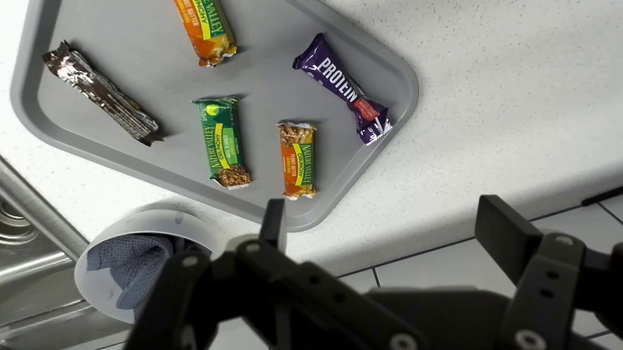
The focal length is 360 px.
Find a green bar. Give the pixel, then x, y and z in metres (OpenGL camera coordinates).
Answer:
(223,143), at (-0.114, 0.034, -0.442)

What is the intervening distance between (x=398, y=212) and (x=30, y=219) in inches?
21.48

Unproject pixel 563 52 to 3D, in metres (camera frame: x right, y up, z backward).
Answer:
(0.317, 0.152, -0.453)

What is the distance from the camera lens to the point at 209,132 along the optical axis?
431mm

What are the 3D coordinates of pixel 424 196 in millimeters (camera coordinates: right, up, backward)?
(175, -40, -567)

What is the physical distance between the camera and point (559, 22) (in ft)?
1.411

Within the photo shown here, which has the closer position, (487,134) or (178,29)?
(178,29)

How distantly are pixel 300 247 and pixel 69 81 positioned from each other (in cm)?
39.6

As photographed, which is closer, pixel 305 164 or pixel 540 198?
pixel 305 164

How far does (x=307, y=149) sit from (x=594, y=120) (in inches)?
16.70

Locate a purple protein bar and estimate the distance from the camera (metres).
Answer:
(342, 90), 0.410 metres

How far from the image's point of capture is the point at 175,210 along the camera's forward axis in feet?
1.718

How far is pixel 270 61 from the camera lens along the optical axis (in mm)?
414

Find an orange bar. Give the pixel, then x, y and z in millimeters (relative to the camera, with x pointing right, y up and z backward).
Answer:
(298, 160), at (-22, 14, -465)

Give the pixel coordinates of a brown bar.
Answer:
[102,93]

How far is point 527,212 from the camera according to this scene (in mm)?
617

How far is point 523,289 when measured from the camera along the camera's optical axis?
0.083 m

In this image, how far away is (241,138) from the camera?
1.530 ft

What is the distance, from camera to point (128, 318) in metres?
0.510

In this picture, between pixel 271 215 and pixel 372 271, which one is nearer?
pixel 271 215

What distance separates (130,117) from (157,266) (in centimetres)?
20.2

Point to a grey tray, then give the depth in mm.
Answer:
(263, 83), 427 mm
